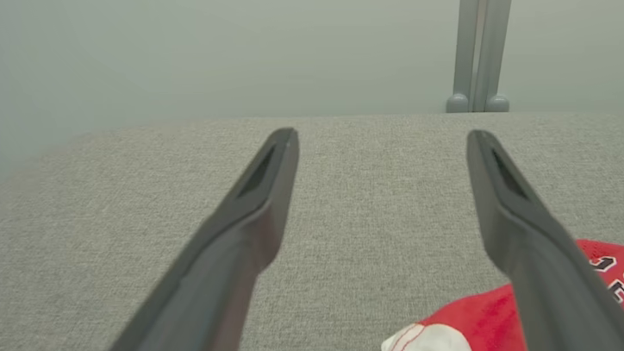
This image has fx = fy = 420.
Between pixel <47, 171> and pixel <464, 244>, which is further from where the shot was taken? Answer: pixel <47, 171>
Tell me if pixel <130, 250> is beyond 500 millimeters from the camera. Answer yes or no. Answer: No.
Estimate the distance from the camera to pixel <610, 21>. (Unit: mm) Just the number. Answer: 591
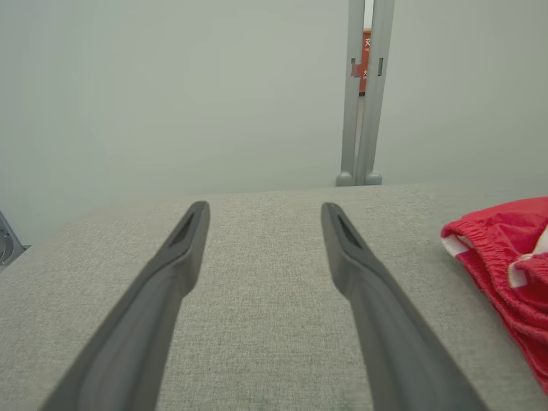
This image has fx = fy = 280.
Between pixel <466, 275> and pixel <378, 28>, which is further from where the shot was taken? Answer: pixel <378, 28>
Tell me if pixel <300, 230> is beyond 100 millimeters from the camera. Answer yes or no. Answer: Yes.
Estimate the distance from the camera to pixel <406, 73>. (Unit: mm) Just the number. Answer: 584
